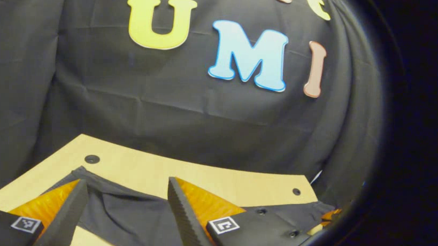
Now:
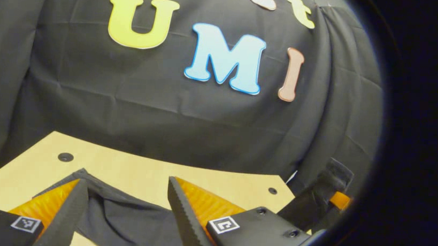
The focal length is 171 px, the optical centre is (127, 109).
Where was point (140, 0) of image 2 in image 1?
[157, 0]
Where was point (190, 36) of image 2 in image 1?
[211, 34]
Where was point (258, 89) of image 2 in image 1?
[284, 86]
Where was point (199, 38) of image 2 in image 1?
[220, 35]
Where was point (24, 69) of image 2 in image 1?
[50, 74]
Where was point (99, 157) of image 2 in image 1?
[124, 158]
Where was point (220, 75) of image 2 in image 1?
[244, 72]
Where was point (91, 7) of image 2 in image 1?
[109, 10]
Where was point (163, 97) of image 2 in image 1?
[188, 97]
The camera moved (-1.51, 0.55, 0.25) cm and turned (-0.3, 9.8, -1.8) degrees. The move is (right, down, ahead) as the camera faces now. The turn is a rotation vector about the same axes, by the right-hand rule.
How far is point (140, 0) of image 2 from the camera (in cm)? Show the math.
In image 1: (157, 0)
Lens distortion: too large to triangulate
Estimated depth ≈ 68.8 cm
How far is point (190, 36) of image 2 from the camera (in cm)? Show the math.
In image 1: (211, 34)
Lens distortion: too large to triangulate
Estimated depth ≈ 67.0 cm
